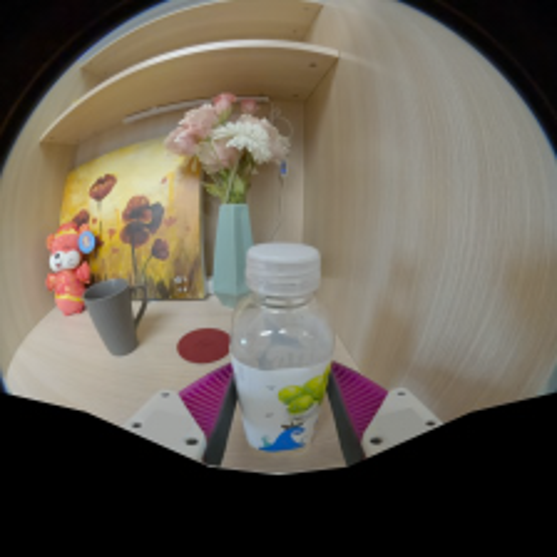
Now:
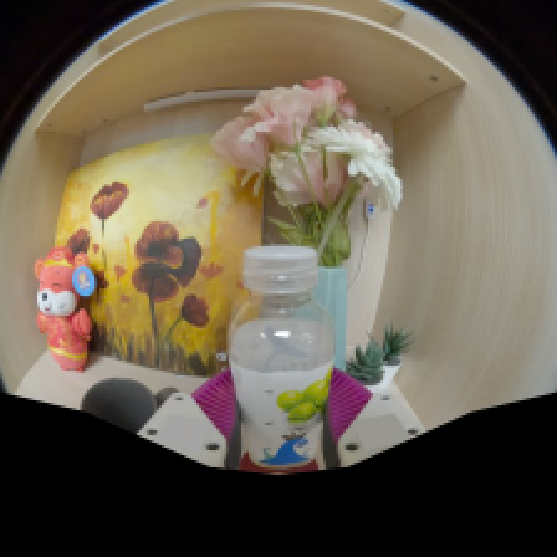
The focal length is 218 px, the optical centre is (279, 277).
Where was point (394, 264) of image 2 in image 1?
[306, 209]
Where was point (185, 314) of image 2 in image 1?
[154, 253]
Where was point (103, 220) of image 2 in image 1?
[99, 201]
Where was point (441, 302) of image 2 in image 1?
[326, 222]
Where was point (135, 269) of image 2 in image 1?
[122, 229]
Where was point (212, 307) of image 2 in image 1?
[171, 245]
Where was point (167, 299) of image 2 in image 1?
[143, 244]
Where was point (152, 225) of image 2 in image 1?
[133, 198]
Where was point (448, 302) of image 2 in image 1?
[329, 220]
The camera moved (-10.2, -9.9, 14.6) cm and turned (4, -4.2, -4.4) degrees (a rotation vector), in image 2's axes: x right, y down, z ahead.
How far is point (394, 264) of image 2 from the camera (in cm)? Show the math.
Same point in image 1: (306, 209)
Lens distortion: too large to triangulate
Estimated depth ≈ 36.9 cm
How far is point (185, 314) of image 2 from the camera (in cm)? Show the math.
Same point in image 1: (154, 253)
Lens distortion: too large to triangulate
Estimated depth ≈ 30.1 cm
